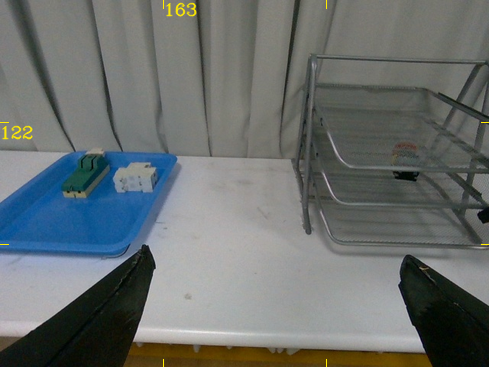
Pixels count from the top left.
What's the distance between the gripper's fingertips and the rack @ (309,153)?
It's 44.7 cm.

